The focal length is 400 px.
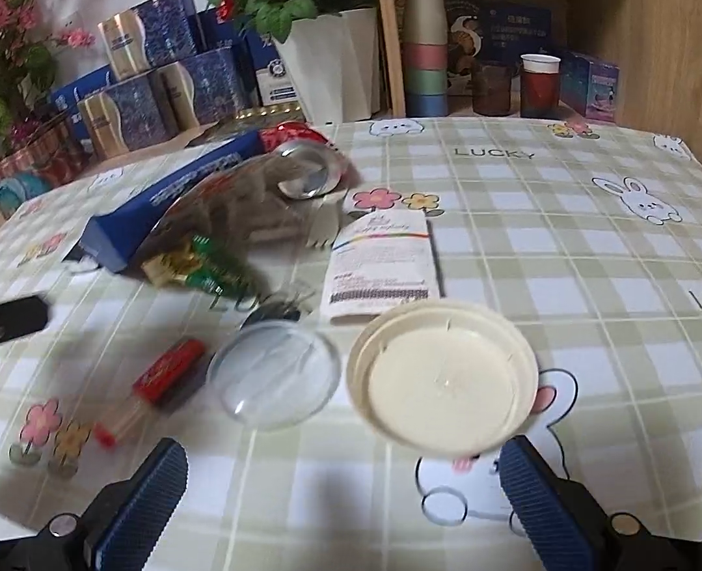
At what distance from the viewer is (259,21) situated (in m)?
0.45

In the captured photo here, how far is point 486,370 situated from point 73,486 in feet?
0.77

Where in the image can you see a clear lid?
(273, 379)

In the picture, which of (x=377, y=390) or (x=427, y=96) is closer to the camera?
(x=377, y=390)

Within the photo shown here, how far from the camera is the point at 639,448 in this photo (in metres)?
0.14

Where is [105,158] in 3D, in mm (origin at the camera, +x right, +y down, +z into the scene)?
(-578, -321, 796)

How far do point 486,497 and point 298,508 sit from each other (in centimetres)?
8.0

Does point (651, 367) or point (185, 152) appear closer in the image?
point (651, 367)

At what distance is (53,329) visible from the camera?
27.1 centimetres

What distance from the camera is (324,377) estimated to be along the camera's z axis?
7.97 inches

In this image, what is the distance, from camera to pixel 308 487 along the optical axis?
157 millimetres

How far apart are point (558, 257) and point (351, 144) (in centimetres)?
29.1

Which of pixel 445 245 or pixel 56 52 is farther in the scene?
pixel 56 52

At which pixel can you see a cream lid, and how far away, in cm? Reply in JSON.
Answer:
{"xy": [442, 384], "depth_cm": 19.0}

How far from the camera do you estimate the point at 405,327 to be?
0.22 meters

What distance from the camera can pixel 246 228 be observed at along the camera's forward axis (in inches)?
11.29

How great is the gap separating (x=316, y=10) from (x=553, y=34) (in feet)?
1.89

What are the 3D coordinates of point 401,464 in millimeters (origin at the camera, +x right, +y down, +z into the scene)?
(22, 77, 161)

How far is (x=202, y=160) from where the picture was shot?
26.3 centimetres
